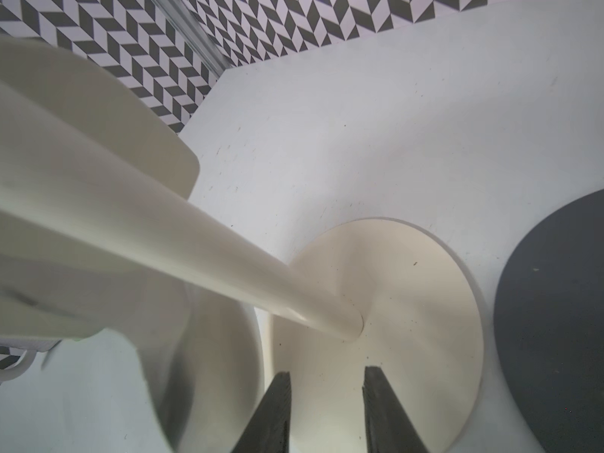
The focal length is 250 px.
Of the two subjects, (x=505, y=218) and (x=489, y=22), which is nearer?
(x=505, y=218)

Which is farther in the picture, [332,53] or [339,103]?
[332,53]

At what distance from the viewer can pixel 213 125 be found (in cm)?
43.6

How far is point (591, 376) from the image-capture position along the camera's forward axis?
99 millimetres

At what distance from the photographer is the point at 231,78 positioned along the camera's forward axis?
0.489 metres

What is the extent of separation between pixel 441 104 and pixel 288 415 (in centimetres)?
23.4

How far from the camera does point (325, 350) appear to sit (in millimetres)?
159

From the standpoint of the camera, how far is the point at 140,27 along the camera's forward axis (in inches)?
19.25

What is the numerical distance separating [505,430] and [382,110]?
0.764 feet

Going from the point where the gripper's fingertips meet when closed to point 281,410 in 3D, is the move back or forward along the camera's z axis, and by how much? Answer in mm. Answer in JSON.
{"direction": "back", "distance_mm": 22}

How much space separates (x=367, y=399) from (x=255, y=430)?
0.035 meters

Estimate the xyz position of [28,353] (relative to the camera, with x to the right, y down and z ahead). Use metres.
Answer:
(-0.391, 0.168, 0.359)

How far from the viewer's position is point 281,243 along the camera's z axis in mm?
227

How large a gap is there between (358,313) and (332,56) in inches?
12.94

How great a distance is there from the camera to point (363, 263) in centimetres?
17.6

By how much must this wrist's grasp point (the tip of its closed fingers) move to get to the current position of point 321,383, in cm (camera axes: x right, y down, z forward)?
(0.6, 3.5, 5.8)

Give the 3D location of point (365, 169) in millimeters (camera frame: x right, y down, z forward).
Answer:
(55, -46, 221)

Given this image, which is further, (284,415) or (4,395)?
(4,395)

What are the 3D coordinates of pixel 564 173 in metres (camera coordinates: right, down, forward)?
(0.148, -0.028, 0.143)

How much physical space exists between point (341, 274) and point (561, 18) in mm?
246

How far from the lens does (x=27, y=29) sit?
39.4 centimetres

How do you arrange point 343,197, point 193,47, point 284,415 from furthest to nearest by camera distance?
1. point 193,47
2. point 343,197
3. point 284,415

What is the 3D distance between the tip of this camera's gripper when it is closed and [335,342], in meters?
0.070

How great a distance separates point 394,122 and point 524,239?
0.454ft

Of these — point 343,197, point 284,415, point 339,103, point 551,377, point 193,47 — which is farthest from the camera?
point 193,47

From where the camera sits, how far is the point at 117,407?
0.787ft

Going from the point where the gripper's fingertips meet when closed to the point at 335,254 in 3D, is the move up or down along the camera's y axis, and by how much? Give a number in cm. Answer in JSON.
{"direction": "up", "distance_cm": 3.4}
